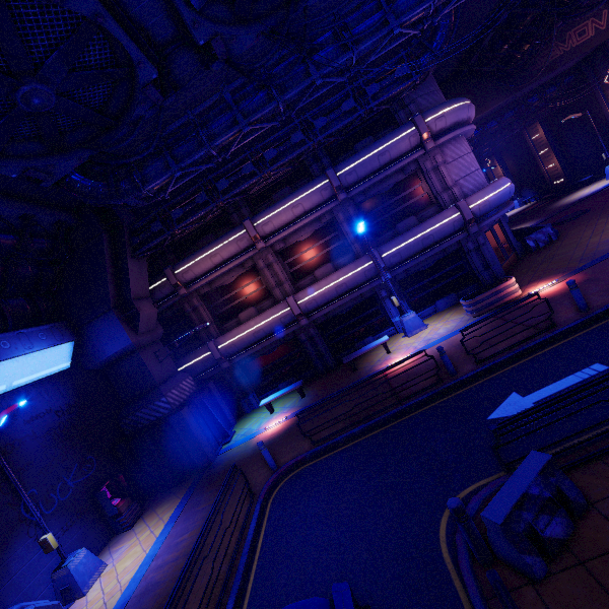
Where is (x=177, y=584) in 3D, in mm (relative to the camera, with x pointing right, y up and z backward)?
(-2427, -5320, -6052)

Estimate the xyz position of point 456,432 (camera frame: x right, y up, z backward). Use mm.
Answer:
(3859, -3279, -8330)

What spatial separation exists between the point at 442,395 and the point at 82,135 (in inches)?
525

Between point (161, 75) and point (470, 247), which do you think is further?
point (470, 247)

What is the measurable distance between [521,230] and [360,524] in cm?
2301

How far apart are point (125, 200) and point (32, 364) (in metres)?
7.88

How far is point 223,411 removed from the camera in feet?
57.7

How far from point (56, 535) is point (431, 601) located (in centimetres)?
1246

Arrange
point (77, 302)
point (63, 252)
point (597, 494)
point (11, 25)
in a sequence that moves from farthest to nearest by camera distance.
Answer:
point (77, 302)
point (63, 252)
point (11, 25)
point (597, 494)

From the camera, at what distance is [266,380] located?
62.9ft

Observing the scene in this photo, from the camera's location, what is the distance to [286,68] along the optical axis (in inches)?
395

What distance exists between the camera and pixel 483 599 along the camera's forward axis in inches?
178

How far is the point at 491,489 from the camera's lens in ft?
19.9

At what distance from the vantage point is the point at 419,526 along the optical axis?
6341 mm

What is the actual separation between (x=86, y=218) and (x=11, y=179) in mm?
3565

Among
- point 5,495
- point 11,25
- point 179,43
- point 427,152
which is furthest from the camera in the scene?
point 427,152

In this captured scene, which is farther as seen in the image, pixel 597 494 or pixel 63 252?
pixel 63 252

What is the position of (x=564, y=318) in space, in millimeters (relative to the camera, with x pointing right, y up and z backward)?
(8228, -441, -10468)

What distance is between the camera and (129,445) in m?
14.6

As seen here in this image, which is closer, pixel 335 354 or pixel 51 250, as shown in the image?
pixel 51 250

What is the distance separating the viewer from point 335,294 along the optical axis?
56.7 ft

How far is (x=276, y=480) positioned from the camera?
34.4ft

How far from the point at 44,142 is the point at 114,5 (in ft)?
14.7
